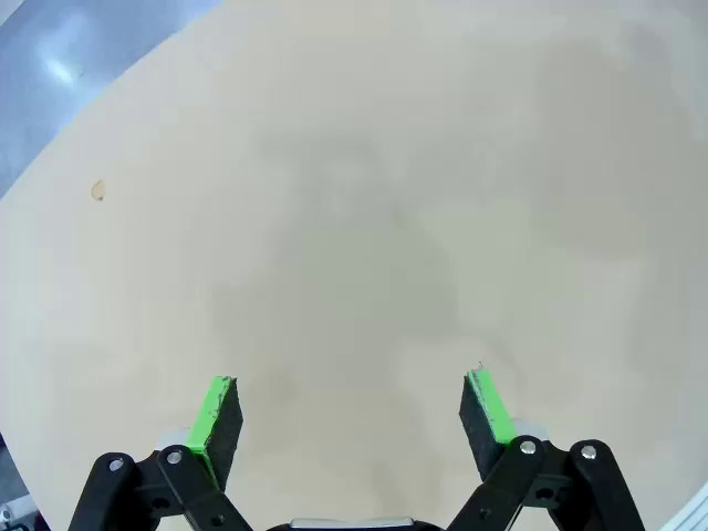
What's the depth of the table located at (365, 166) in this frame (centimetres)? Just the number.
26.4
What's the depth of pixel (83, 460) in this frame (centimetres)? Just the number.
26.0
What's the depth of pixel (427, 304) in this frame (centimetres)? Just the number.
24.9
